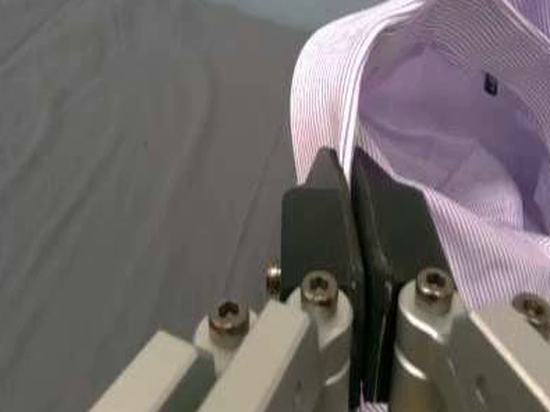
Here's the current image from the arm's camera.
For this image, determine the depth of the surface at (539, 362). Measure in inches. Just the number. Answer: 2.7
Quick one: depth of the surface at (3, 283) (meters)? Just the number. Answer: 0.305
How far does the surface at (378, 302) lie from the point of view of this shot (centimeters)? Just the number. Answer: 9.7
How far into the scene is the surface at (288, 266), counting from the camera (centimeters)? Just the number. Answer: 10.1
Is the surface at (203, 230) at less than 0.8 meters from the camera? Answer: Yes.
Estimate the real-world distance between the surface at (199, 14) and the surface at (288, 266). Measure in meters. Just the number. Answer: 0.521
